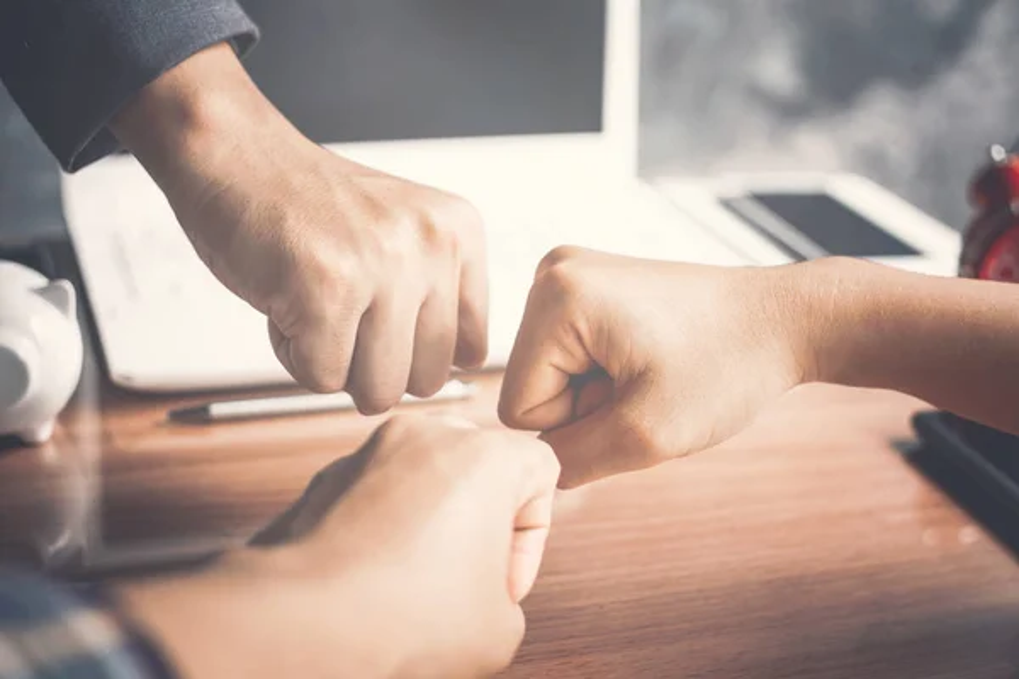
Depth-wise, of the white pen and pixel (501, 501), the nearer is pixel (501, 501).
The Euclidean distance from the white pen at (298, 404) to pixel (824, 345) measures 23.1 cm.
Pixel (824, 345) appears at a camera distance of 70.7 cm.
Along the camera's viewing axis, pixel (233, 148) is 69.4 cm out.
Looking through the camera, pixel (722, 387) is about 68.6 cm away.
The Euclidean distance from pixel (501, 501) to pixel (722, 387) measures 12.1 cm.
